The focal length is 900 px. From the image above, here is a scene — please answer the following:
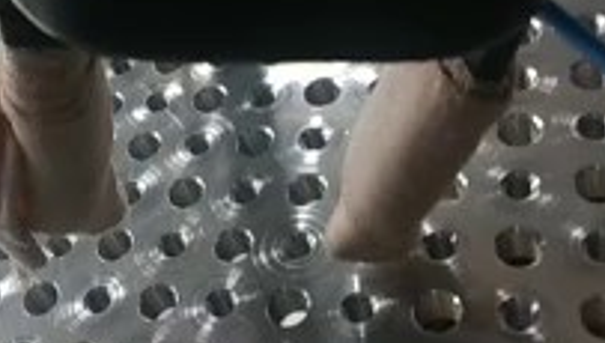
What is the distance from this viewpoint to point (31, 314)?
0.643 feet

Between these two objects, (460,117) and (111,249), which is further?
(111,249)

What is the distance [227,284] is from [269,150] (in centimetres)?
3.5

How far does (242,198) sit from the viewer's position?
0.666 ft

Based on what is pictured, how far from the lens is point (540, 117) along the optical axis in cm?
19.6

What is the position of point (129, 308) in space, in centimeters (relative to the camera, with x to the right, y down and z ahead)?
(-3.7, 2.9, 19.0)

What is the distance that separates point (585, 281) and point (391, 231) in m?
0.04

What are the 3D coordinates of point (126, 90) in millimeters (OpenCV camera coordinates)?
(-46, -21, 232)

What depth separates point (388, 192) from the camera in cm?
14.9

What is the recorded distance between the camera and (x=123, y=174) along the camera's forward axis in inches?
8.44

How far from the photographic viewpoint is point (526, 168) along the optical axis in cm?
19.0

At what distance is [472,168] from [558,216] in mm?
20

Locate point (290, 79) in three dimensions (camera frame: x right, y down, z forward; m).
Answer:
(-0.003, -0.022, 0.221)

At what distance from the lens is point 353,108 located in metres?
0.21

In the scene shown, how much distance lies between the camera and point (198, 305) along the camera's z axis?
187 millimetres

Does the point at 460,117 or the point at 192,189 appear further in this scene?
the point at 192,189

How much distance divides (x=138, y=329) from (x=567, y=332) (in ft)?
0.27

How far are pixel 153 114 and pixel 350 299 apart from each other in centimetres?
7.5

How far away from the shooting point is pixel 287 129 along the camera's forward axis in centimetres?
21.1
